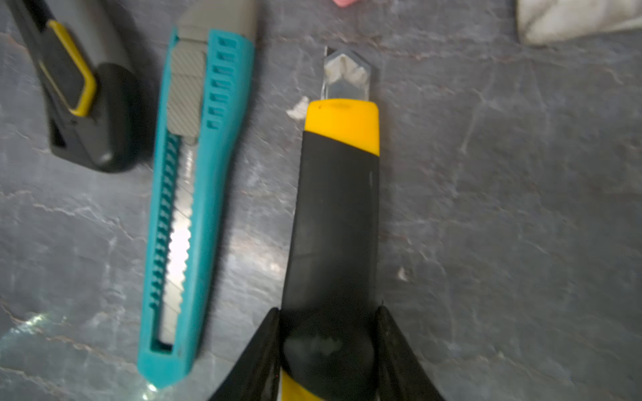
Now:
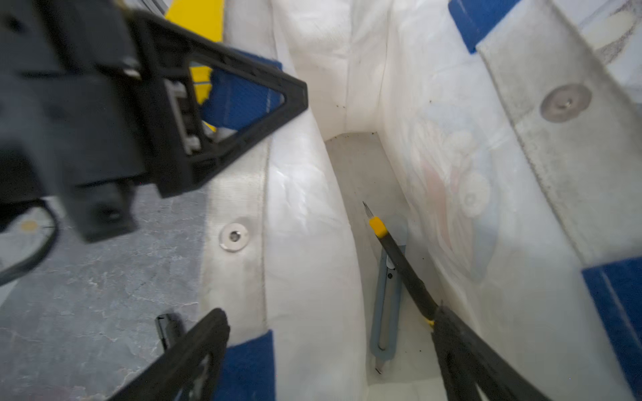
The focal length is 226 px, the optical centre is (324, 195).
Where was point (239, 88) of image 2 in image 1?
out of view
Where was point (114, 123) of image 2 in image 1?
moved
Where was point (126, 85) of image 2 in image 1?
moved
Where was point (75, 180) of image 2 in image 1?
moved
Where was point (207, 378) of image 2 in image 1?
on the gripper
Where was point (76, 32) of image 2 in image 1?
moved
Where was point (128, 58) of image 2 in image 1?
moved
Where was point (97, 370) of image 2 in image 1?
out of view
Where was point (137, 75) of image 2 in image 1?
moved
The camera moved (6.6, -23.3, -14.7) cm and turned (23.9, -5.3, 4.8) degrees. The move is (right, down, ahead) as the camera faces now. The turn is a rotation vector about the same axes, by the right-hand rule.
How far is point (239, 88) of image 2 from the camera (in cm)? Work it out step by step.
Same point in image 1: out of view, so can't triangulate
Estimated depth ≈ 11.1 cm
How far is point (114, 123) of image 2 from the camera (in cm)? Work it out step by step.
Same point in image 1: it moved, so can't triangulate
Estimated depth ≈ 6.7 cm
